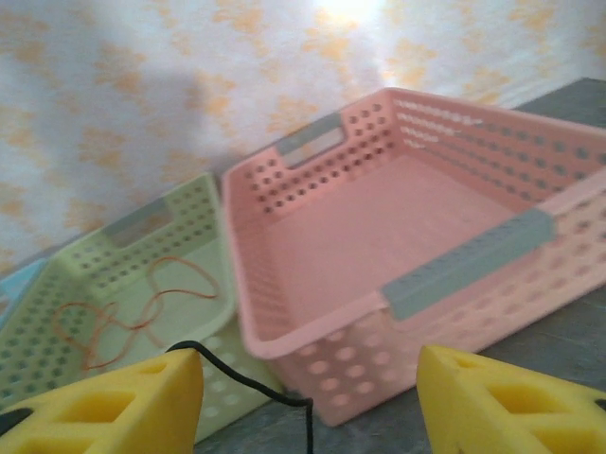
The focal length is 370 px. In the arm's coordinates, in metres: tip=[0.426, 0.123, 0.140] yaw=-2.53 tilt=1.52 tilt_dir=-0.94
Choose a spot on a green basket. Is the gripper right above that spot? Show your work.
Green basket: at (99, 270)
Where the gripper would land: below the picture
Error right in the picture ≈ -0.305 m
Error up in the picture ≈ 0.296 m
Picture right, in the arm's axes = (cos(yaw), sin(yaw)) = (cos(-2.53), sin(-2.53)) = (-0.819, -0.574)
Picture up, in the arm's axes = (-sin(yaw), cos(yaw)) = (0.574, -0.819)
Move = error right × picture right + error up × picture up = -0.305 × (-0.819, -0.574) + 0.296 × (0.574, -0.819) = (0.420, -0.067) m
Target = tip + move = (0.426, 0.123) + (0.420, -0.067) = (0.846, 0.056) m
Length of the move = √(0.420² + (-0.067)²) = 0.425 m
Lined up (within 0.02 m)? 0.425 ≥ 0.02, so no
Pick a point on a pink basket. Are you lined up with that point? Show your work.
Pink basket: at (447, 226)
Where the gripper would land: below the picture
Error right in the picture ≈ 0.075 m
Error up in the picture ≈ 0.199 m
Picture right, in the arm's axes = (cos(yaw), sin(yaw)) = (cos(-2.53), sin(-2.53)) = (-0.819, -0.574)
Picture up, in the arm's axes = (-sin(yaw), cos(yaw)) = (0.574, -0.819)
Move = error right × picture right + error up × picture up = 0.075 × (-0.819, -0.574) + 0.199 × (0.574, -0.819) = (0.053, -0.206) m
Target = tip + move = (0.426, 0.123) + (0.053, -0.206) = (0.479, -0.083) m
Length of the move = √(0.053² + (-0.206)²) = 0.213 m
Lined up (within 0.02 m)? 0.213 ≥ 0.02, so no
